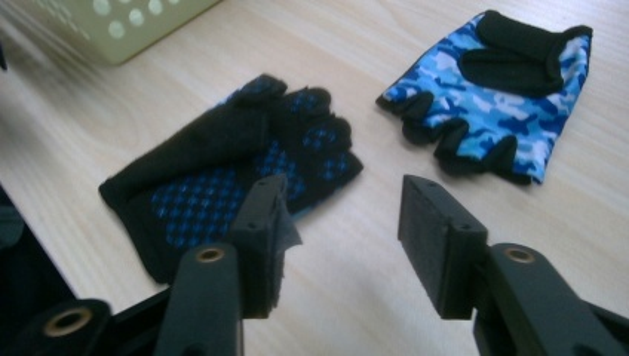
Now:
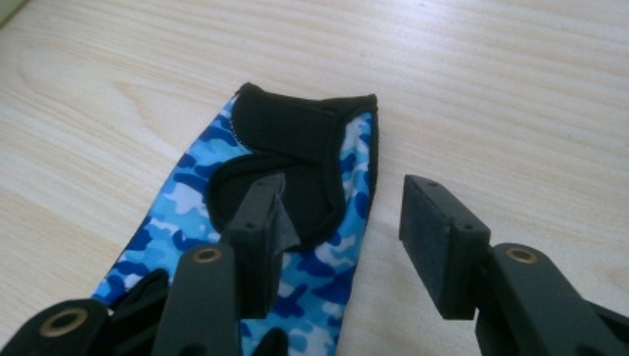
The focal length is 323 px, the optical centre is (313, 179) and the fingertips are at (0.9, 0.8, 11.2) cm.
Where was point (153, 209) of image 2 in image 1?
[420, 62]
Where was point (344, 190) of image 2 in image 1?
[562, 77]
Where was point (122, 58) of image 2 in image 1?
out of view
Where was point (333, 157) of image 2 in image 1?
[555, 58]
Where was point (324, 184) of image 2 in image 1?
[548, 70]
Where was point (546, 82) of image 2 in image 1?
out of view
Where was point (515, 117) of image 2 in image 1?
out of view
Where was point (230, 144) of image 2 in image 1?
[474, 40]
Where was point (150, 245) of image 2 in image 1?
[420, 79]
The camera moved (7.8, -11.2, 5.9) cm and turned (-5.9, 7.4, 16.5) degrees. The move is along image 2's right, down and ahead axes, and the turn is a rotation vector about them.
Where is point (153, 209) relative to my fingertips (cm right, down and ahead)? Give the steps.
In image 1: (420, 62)
Lens distortion: small
Without the rotation = (420, 62) rotated by (5.9, -7.4, -16.5) degrees = (337, 6)
Parallax in y = 6 - 209 = -203 px
Pixels from centre = 6 - 179 = -173 px
Depth = (focal length * move down - pixels from centre * move ahead) / parallax = (323 * (-11.2) - (-173) * 5.9) / (-203) = (-3617.6 - (-1020.7)) / (-203) = -2596.9 / (-203) = 12.8 cm
Right of the camera = (x - centre x) * depth / focal length = (153 - 313) * 12.8 / 323 = -6.3 cm
Down from the camera = (y - centre y) * depth / focal length = (209 - 179) * 12.8 / 323 = 1.2 cm
Offset = (right, down, depth) - fingertips = (-6.3, 1.2, 12.8) - (0.9, 0.8, 11.2) = (-7.2, 0.4, 1.6) cm
If I closed now, would that point be between the fingertips? no
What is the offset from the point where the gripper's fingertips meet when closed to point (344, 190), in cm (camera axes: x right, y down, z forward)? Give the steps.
In image 1: (562, 77)
Lens distortion: small
Without the rotation = (562, 77) rotated by (5.9, -7.4, -16.5) degrees = (470, -10)
Parallax in y = -10 - 190 = -200 px
Pixels from centre = -10 - 179 = -189 px
Depth = (focal length * move down - pixels from centre * move ahead) / parallax = (323 * (-11.2) - (-189) * 5.9) / (-200) = (-3617.6 - (-1115.1)) / (-200) = -2502.5 / (-200) = 12.5 cm
Right of the camera = (x - centre x) * depth / focal length = (344 - 313) * 12.5 / 323 = 1.2 cm
Down from the camera = (y - centre y) * depth / focal length = (190 - 179) * 12.5 / 323 = 0.4 cm
Offset = (right, down, depth) - fingertips = (1.2, 0.4, 12.5) - (0.9, 0.8, 11.2) = (0.3, -0.4, 1.3) cm
If I closed now, would that point be between the fingertips? maybe
